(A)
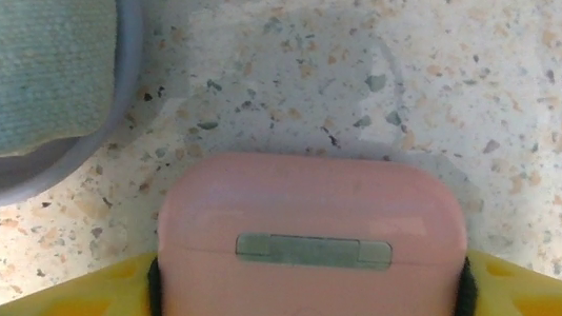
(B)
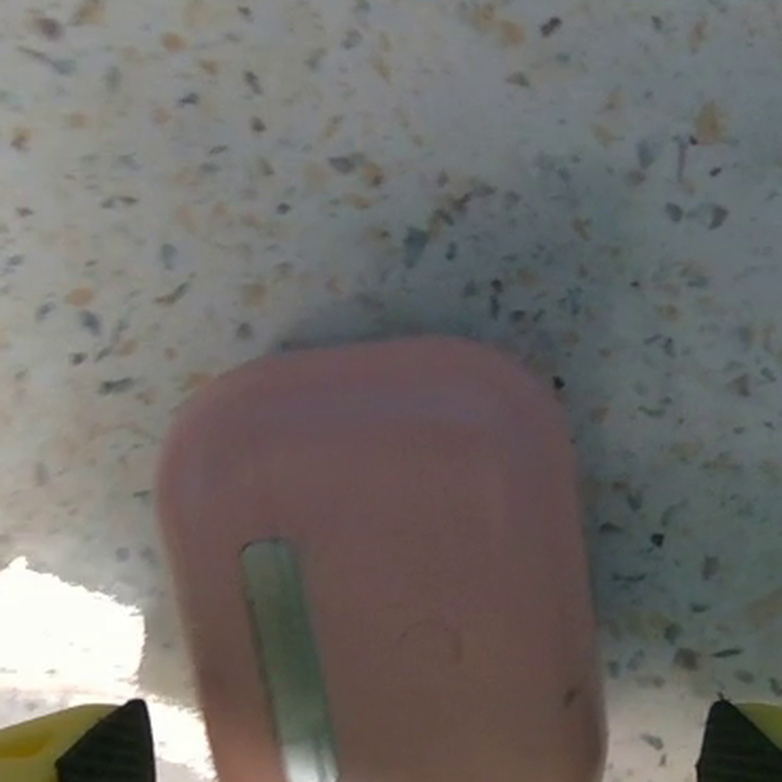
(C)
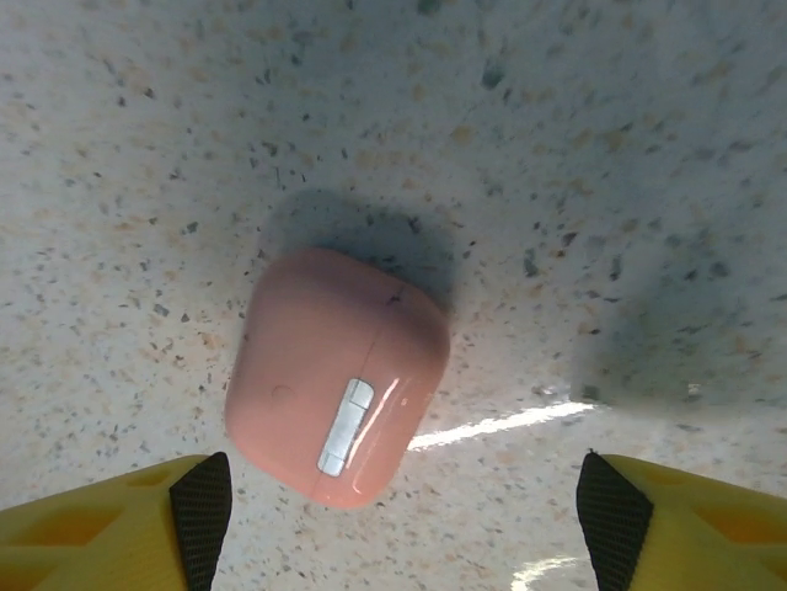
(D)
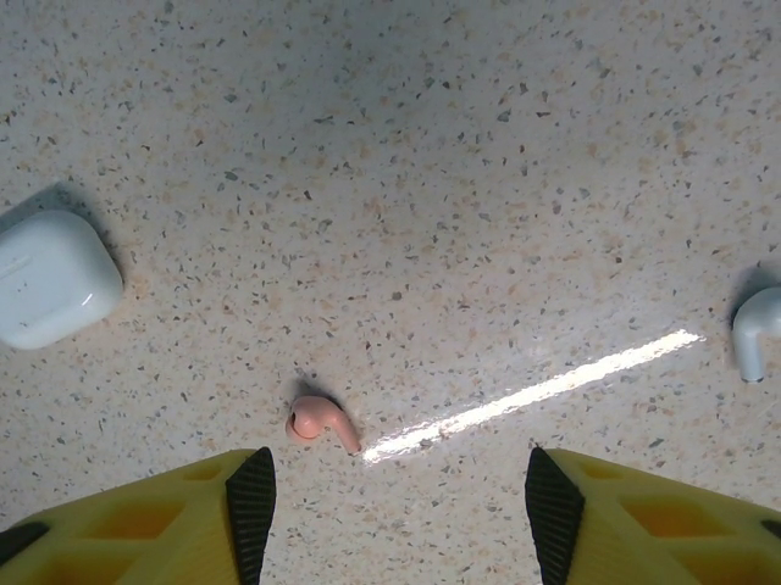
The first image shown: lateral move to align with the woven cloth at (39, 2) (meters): left by 0.038
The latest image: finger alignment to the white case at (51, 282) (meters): left by 0.127; up by 0.000
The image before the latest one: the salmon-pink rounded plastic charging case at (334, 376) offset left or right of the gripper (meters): left by 0.013
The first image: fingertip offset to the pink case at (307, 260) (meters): left by 0.001; up by 0.019; back by 0.014
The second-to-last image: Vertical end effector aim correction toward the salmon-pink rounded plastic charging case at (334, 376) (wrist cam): up
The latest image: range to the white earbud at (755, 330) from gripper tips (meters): 0.133
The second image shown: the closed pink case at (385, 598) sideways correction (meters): left by 0.004
